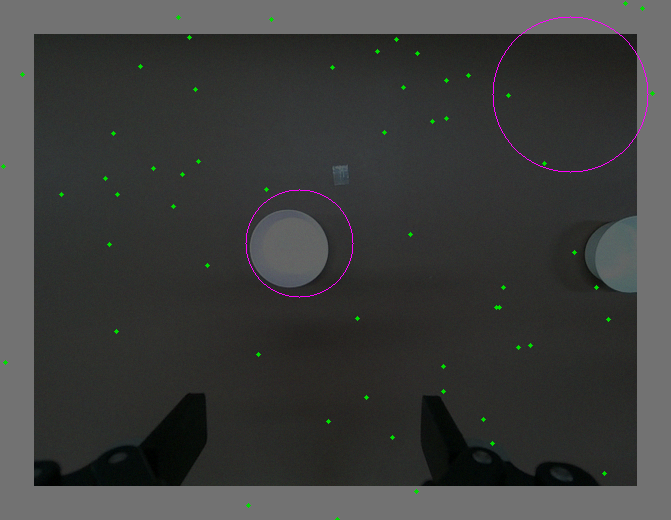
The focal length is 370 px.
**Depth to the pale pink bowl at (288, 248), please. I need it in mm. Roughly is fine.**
roughly 595 millimetres

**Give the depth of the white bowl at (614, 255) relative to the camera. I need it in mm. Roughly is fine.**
roughly 576 millimetres

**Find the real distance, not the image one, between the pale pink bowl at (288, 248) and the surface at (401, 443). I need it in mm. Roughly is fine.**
roughly 401 millimetres

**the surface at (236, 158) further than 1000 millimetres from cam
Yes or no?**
no

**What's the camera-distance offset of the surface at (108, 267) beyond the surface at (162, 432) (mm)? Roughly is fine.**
roughly 486 millimetres

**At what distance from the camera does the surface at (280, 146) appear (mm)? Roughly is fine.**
roughly 570 millimetres

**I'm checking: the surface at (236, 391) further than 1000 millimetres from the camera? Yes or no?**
no

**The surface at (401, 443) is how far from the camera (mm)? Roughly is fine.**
roughly 650 millimetres

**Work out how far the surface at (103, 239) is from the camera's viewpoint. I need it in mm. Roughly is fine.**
roughly 596 millimetres

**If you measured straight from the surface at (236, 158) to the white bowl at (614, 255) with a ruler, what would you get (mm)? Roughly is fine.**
roughly 620 millimetres

